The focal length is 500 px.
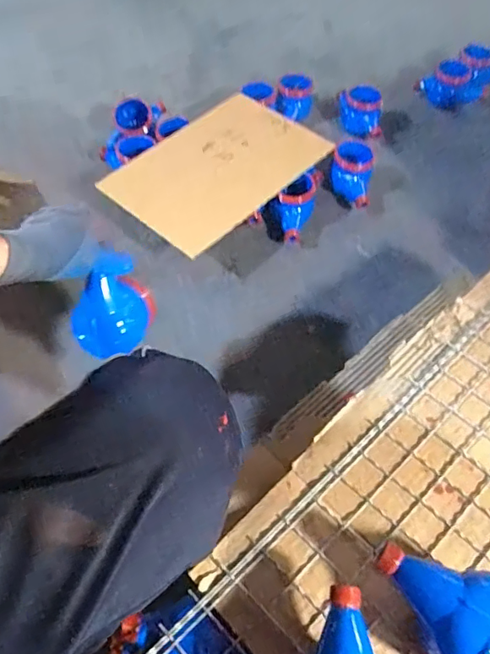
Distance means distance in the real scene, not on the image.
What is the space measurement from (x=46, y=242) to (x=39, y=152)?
2.690ft

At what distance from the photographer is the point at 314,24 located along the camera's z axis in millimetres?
1363

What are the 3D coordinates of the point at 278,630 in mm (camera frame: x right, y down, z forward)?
(29, 266, 442)

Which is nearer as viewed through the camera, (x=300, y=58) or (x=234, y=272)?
(x=234, y=272)

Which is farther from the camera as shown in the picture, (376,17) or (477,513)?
(376,17)

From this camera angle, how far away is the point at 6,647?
0.881 ft

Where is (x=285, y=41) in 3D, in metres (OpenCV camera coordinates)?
(0.114, -0.795, 1.406)

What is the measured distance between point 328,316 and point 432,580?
505 millimetres

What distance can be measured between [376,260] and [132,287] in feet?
1.64

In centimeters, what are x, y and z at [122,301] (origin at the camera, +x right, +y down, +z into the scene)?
(-14.9, -3.1, 61.2)

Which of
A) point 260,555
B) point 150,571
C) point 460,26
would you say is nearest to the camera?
point 150,571

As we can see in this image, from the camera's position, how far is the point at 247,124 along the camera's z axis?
3.228ft

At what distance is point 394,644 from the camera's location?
1.430 ft

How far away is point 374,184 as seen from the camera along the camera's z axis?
1018mm

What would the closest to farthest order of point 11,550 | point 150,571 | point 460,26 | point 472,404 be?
point 11,550
point 150,571
point 472,404
point 460,26

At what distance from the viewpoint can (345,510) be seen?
0.50 m

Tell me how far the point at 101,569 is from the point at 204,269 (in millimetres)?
669

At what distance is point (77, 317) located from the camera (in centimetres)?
58.6

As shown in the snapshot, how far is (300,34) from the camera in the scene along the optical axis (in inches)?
54.63

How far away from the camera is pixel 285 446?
644mm

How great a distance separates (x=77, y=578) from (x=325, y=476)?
0.30m

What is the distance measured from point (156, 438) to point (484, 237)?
0.86 meters

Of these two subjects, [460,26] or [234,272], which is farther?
[460,26]
